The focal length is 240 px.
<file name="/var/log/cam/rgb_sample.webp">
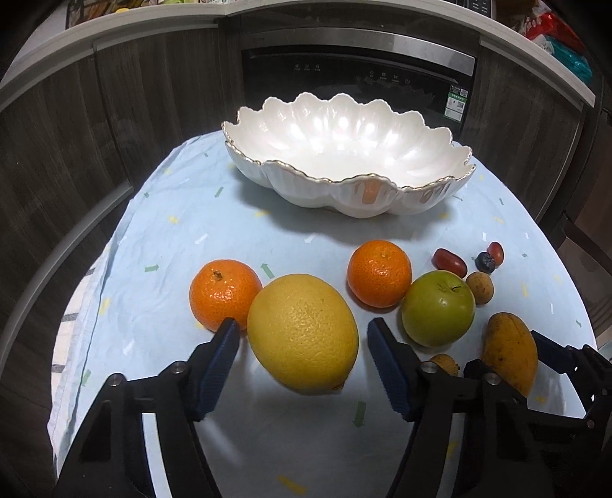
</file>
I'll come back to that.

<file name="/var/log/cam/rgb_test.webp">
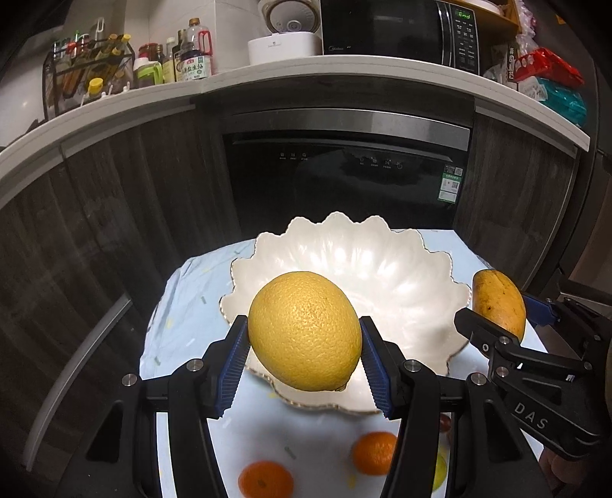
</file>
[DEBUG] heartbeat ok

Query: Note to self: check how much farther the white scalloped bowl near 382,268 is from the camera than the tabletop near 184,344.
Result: 7.9 centimeters
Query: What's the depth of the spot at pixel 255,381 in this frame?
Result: 22.8 centimeters
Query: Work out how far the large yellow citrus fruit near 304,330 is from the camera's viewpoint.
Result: 8.9 centimeters
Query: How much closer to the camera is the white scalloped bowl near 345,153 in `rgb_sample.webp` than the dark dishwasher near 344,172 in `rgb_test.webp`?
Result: 20.2 centimeters
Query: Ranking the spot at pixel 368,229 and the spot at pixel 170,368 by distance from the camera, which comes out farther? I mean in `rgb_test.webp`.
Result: the spot at pixel 368,229
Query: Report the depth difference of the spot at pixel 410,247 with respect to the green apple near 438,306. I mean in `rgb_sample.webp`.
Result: 8.2 centimeters
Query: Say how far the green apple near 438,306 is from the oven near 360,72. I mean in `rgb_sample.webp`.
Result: 54.6 centimeters
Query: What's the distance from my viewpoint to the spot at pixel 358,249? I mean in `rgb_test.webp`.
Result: 35.3 centimeters
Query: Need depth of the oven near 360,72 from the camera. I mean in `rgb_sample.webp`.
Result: 40.3 centimeters
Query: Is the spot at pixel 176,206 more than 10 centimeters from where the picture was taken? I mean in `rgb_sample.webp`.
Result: yes
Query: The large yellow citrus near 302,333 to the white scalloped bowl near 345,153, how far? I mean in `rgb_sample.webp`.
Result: 27.7 centimeters
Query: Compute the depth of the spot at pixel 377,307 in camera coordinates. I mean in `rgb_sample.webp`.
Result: 14.6 centimeters
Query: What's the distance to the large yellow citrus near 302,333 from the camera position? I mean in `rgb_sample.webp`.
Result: 9.5 centimeters
